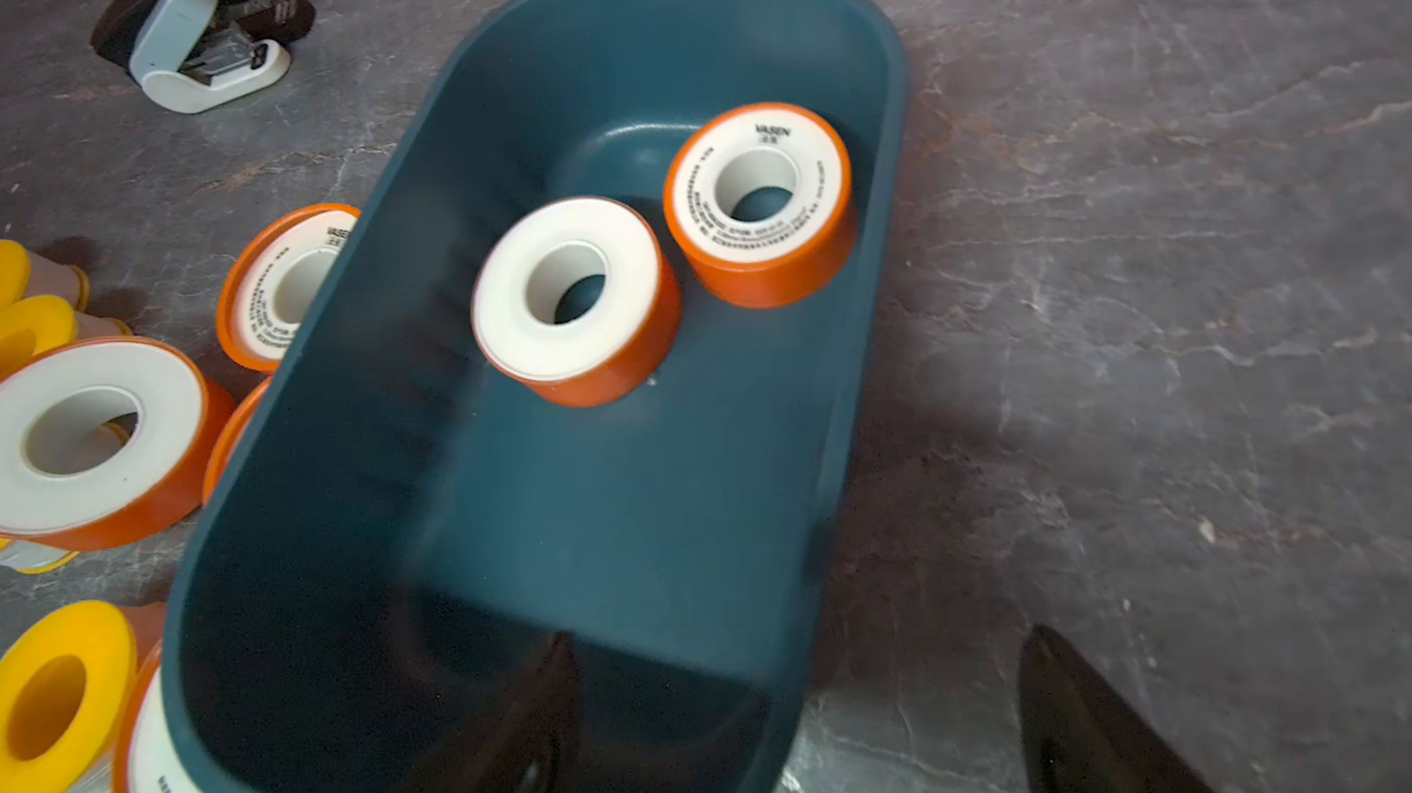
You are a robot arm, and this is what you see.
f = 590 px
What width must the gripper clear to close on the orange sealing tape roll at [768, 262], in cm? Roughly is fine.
approximately 7 centimeters
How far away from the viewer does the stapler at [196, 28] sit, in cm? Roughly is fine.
approximately 30 centimeters
